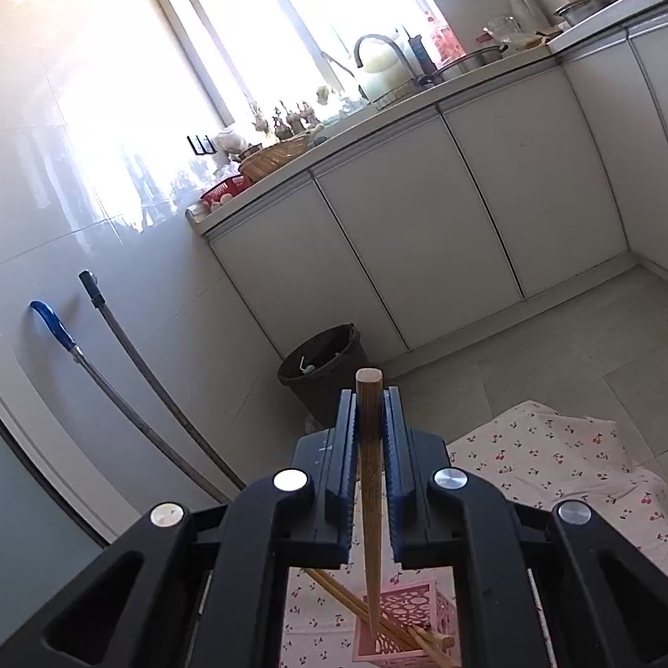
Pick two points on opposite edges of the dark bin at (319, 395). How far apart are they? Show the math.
Real size ≈ 23.0 cm
Edges: (300, 401), (360, 343)
Apparent size = √((360 - 300)² + (401 - 343)²) = 83 px
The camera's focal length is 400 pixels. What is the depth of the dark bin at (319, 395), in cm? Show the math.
Depth = focal length × real size / apparent size = 400 × 23.0 / 83 = 110.8 cm
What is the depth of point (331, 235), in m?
1.154
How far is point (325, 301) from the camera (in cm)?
123.5
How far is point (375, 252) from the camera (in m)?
1.164
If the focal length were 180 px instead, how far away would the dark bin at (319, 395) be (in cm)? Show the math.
Depth = focal length × real size / apparent size = 180 × 23.0 / 83 = 49.9 cm
